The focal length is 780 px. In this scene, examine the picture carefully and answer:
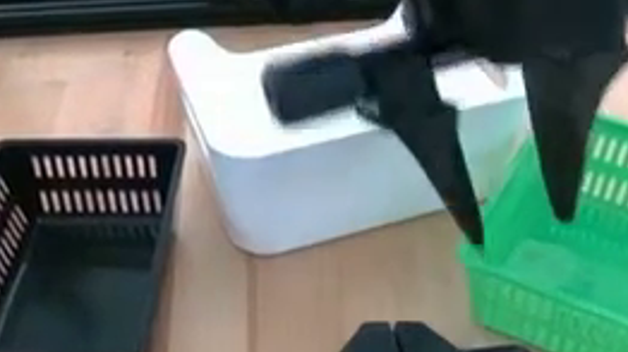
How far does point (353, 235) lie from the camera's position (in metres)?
0.462

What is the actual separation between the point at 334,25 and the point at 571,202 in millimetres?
352

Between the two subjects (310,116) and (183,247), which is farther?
(183,247)

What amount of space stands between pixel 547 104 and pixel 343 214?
0.500 ft

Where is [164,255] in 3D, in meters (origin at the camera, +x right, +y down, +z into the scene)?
(-0.077, 0.041, 0.401)

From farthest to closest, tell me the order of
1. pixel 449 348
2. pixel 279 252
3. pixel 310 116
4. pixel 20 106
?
pixel 20 106
pixel 279 252
pixel 310 116
pixel 449 348

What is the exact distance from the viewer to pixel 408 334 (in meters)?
0.100

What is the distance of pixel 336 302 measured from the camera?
421mm

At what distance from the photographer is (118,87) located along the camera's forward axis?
1.926ft

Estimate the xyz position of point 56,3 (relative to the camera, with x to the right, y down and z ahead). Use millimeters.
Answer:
(-215, -143, 659)

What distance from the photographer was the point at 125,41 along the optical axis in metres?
0.638

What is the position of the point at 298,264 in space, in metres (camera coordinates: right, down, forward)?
(-0.009, 0.051, 0.444)

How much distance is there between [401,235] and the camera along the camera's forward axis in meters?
0.461

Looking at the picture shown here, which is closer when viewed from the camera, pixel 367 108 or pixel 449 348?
pixel 449 348

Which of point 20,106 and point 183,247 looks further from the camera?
point 20,106

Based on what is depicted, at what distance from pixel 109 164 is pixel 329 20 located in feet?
0.869

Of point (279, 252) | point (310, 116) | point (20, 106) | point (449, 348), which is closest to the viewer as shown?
point (449, 348)

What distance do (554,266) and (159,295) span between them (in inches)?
8.67

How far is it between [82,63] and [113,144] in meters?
0.192

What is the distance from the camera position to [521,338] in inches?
15.51

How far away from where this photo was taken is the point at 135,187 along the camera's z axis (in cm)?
46.0

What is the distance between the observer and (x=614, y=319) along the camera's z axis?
346 millimetres
